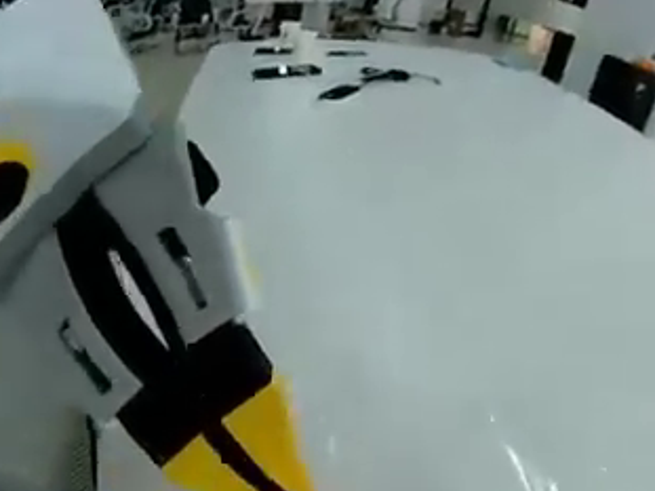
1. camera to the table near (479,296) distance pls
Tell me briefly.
Somewhere near 0.39 m.
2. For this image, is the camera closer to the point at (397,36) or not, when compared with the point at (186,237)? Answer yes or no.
No.
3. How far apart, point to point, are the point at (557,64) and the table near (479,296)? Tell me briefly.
roughly 2.99 m
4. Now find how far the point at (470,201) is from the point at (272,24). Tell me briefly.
approx 4.96 m
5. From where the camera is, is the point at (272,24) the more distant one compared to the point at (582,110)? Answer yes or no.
Yes.
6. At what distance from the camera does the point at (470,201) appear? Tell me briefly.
I'd say 0.54 m.
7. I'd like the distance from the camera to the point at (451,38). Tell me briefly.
Close to 5.45 m.
